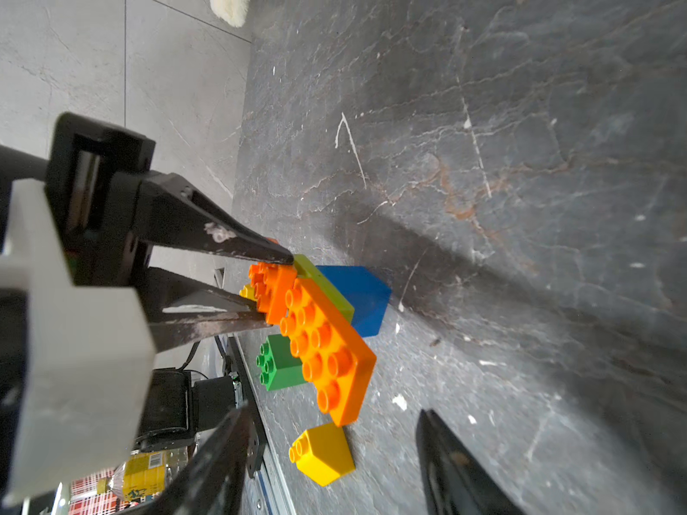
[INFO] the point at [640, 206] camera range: 0.09 m.
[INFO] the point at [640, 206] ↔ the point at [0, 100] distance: 0.71 m.
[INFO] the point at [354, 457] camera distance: 0.21 m.
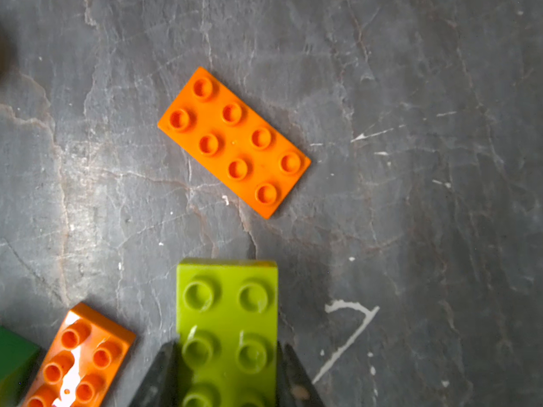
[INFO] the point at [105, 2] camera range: 0.12 m.
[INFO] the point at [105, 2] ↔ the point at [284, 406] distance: 0.16 m.
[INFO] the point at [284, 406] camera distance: 0.08 m.
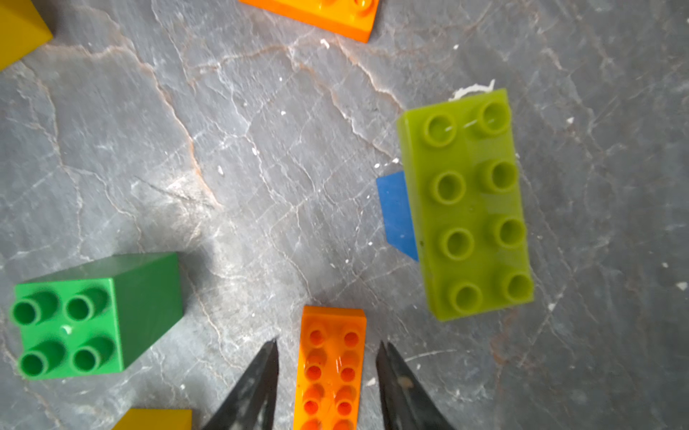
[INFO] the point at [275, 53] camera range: 0.11 m.
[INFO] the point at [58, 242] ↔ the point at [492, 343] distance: 0.22 m.
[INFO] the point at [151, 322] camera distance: 0.10 m.
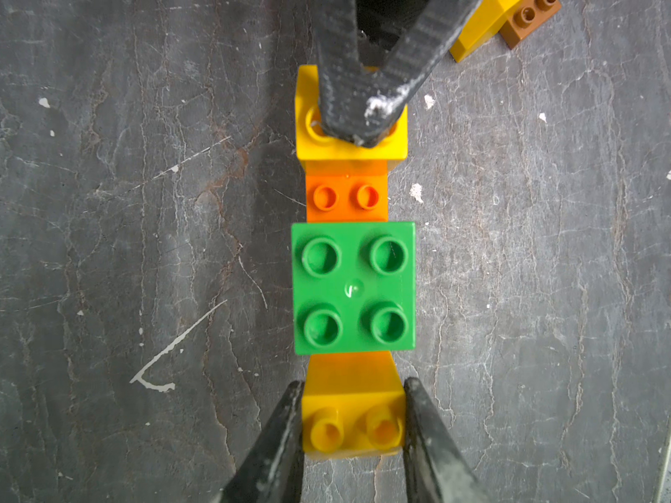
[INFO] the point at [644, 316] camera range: 0.16 m.
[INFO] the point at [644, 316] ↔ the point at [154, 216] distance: 0.29 m.
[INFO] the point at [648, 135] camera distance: 0.15 m.
